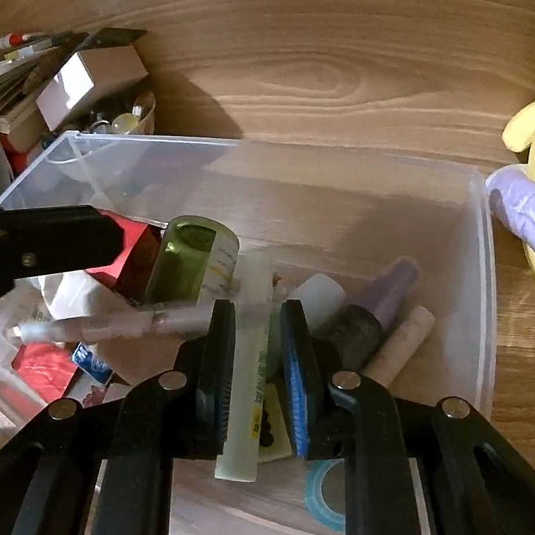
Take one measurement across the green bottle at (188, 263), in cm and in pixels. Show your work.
Actual size: about 3.8 cm
Opposite edges: (157, 256), (232, 273)
Size in the image = sqrt((232 - 157)^2 + (273 - 256)^2) = 77 px
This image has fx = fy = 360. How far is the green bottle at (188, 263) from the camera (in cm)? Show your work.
Distance from the camera = focal length * actual size / size in the image = 360 * 3.8 / 77 = 17.8 cm
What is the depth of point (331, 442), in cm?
6.5
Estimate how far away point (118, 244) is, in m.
0.127
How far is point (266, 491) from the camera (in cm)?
12.6
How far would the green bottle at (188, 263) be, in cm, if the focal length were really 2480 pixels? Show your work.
Distance from the camera = focal length * actual size / size in the image = 2480 * 3.8 / 77 = 122.4 cm
